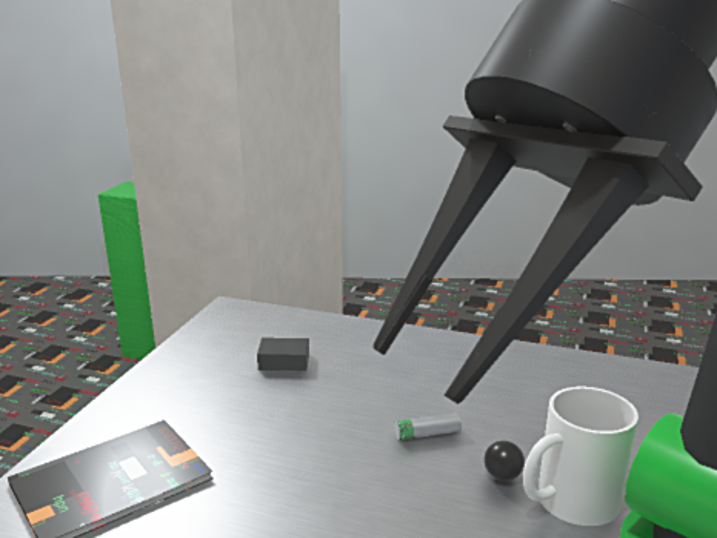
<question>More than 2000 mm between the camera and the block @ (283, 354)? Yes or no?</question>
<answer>no</answer>
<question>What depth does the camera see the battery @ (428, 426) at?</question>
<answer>roughly 800 mm</answer>
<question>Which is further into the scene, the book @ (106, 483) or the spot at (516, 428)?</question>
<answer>the spot at (516, 428)</answer>
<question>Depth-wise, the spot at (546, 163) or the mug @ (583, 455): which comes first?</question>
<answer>the spot at (546, 163)</answer>
